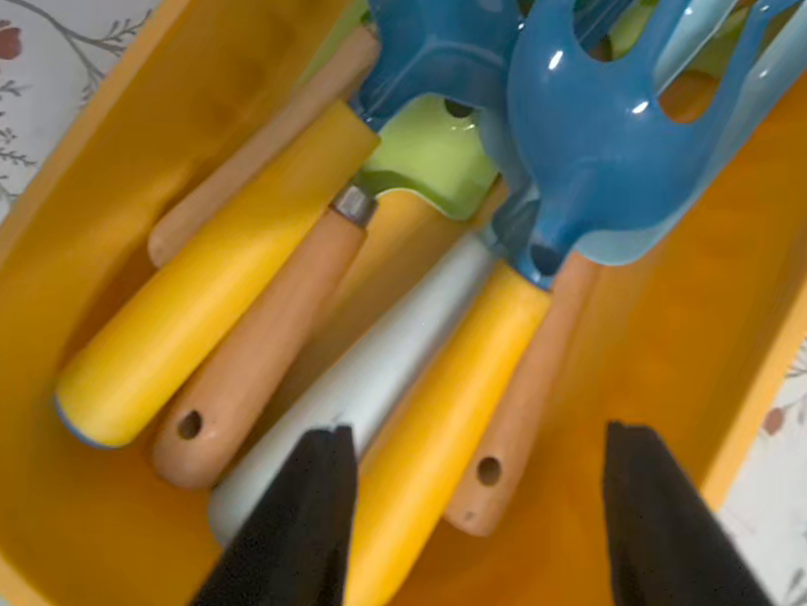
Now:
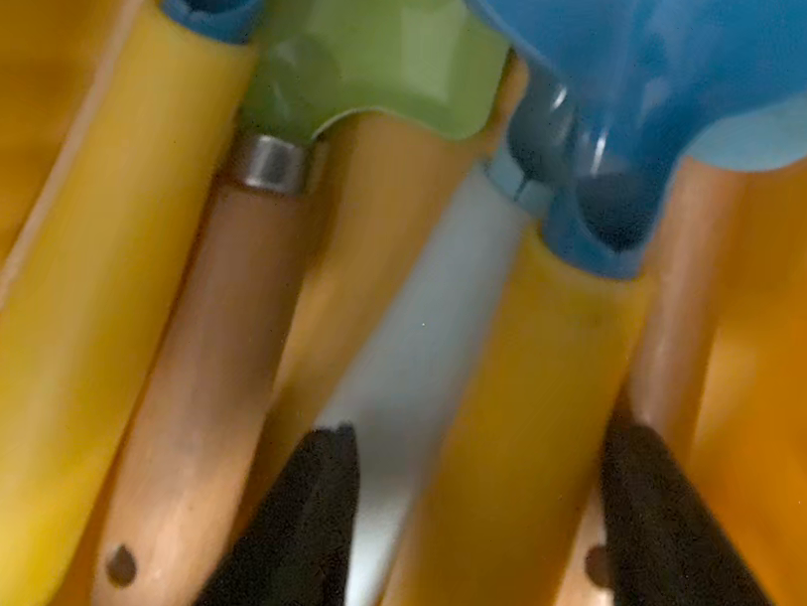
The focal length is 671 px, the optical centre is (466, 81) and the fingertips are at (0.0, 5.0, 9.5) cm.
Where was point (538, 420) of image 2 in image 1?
[487, 352]
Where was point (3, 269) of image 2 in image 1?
[159, 224]
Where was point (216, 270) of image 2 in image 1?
[309, 255]
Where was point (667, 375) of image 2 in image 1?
[540, 371]
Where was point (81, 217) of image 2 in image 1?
[259, 201]
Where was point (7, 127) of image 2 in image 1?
[195, 141]
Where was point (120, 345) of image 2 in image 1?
[250, 286]
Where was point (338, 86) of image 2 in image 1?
[398, 172]
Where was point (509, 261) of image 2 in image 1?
[486, 275]
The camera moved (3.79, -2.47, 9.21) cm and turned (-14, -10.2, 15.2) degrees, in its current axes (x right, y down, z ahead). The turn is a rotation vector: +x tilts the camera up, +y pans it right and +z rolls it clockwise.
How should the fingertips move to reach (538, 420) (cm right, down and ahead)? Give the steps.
Same point in image 1: (487, 352)
Lens distortion: small
Without the rotation = (487, 352) rotated by (14, 10.2, -15.2) degrees = (650, 152)
Parallax in y = 152 - 420 = -268 px
Pixels from centre = 152 - 81 = 71 px
Depth = (focal length × move down - pixels from centre × move ahead) / parallax = (671 × (-2.47) - 71 × 9.21) / (-268) = (-1657.37 - 653.91) / (-268) = -2311.28 / (-268) = 8.6 cm
Right of the camera ≈ 0.9 cm
Down from the camera ≈ 4.1 cm
Offset = (right, down, depth) - fingertips = (0.9, 4.1, 8.6) - (0.0, 5.0, 9.5) = (0.9, -0.9, -0.9) cm
Between the fingers? maybe
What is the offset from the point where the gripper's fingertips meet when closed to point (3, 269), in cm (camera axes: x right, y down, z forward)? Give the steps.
Same point in image 1: (159, 224)
Lens distortion: small
Without the rotation = (159, 224) rotated by (14, 10.2, -15.2) degrees = (323, 110)
Parallax in x = 323 - 3 = 320 px
Pixels from centre = 323 - 466 = -143 px
Depth = (focal length × move right - pixels from centre × move ahead) / parallax = (671 × 3.79 - (-143) × 9.21) / 320 = (2543.09 - (-1317.03)) / 320 = 3860.12 / 320 = 12.1 cm
Right of the camera ≈ -8.4 cm
Down from the camera ≈ 3.2 cm
Offset = (right, down, depth) - fingertips = (-8.4, 3.2, 12.1) - (0.0, 5.0, 9.5) = (-8.4, -1.8, 2.6) cm
Between the fingers? no
